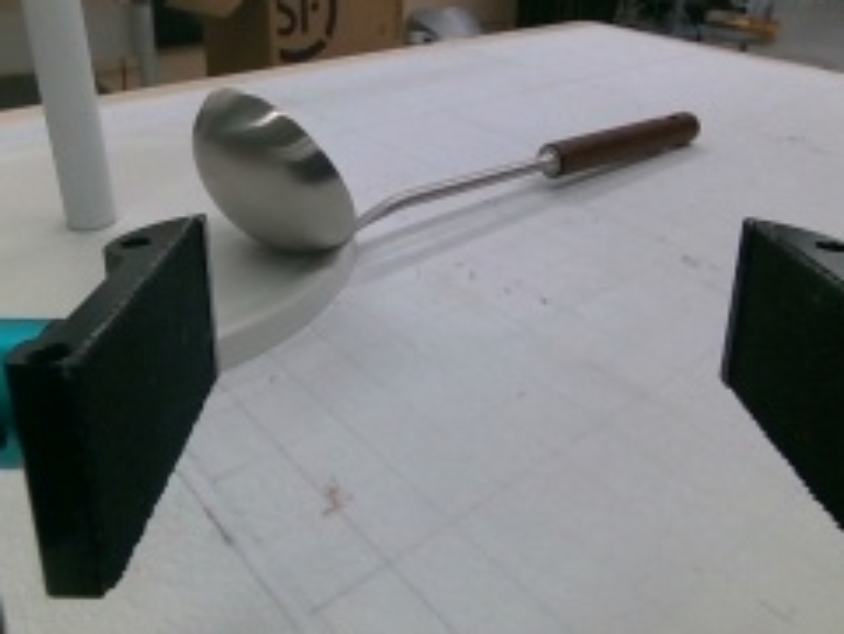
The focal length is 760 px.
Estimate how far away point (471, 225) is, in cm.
33.7
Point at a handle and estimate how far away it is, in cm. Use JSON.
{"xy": [618, 145], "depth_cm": 39.4}
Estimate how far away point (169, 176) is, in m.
0.347
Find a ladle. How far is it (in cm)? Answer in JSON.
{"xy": [267, 169], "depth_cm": 25.2}
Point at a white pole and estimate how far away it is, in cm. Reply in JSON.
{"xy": [75, 148], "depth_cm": 28.5}
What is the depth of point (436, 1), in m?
3.296
